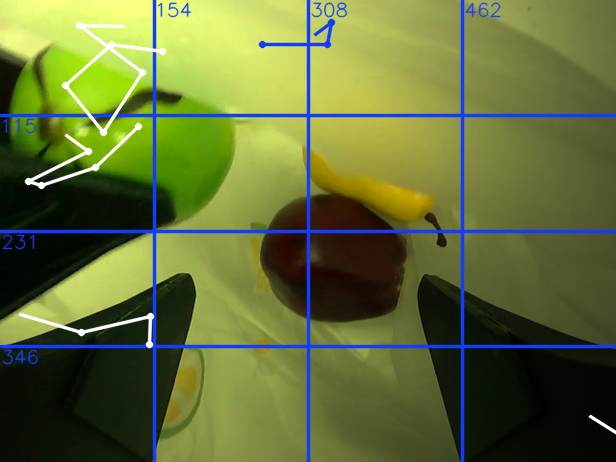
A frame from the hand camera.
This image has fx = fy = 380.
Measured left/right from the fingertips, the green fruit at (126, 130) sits 2.2 inches left.
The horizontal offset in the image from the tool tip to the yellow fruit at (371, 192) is 1.7 inches right.
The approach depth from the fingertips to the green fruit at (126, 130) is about 0.7 inches.
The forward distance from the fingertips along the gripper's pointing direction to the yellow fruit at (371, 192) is 4.0 inches.
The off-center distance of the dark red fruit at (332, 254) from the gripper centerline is 0.6 inches right.
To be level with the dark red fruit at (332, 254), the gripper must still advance 1.8 inches.
